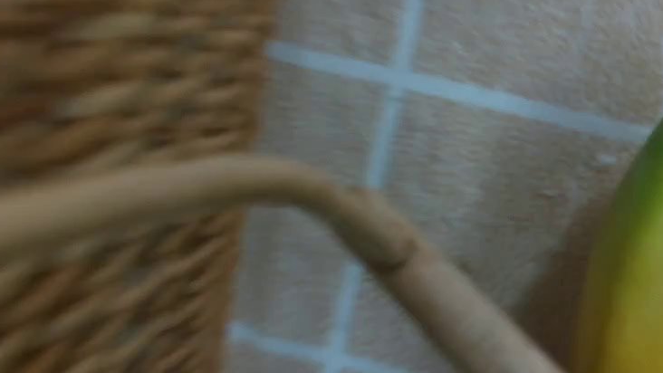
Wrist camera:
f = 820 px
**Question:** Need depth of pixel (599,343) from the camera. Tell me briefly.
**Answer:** Along the camera's viewing axis, pixel (599,343) is 103 millimetres out.

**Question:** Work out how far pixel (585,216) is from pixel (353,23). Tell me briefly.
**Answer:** The real-world distance between pixel (585,216) and pixel (353,23) is approximately 48 millimetres.

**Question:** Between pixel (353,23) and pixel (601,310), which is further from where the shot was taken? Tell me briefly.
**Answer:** Of pixel (601,310) and pixel (353,23), the camera is farther from pixel (353,23).

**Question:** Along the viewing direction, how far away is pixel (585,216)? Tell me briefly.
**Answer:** Relative to the camera, pixel (585,216) sits at a depth of 126 millimetres.

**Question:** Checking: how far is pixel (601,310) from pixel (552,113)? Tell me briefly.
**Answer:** The distance of pixel (601,310) from pixel (552,113) is about 34 millimetres.

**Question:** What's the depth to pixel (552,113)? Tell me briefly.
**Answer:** From the lens, pixel (552,113) is about 125 millimetres away.

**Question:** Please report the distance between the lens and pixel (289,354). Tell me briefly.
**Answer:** From where the picture was taken, pixel (289,354) is about 144 millimetres away.

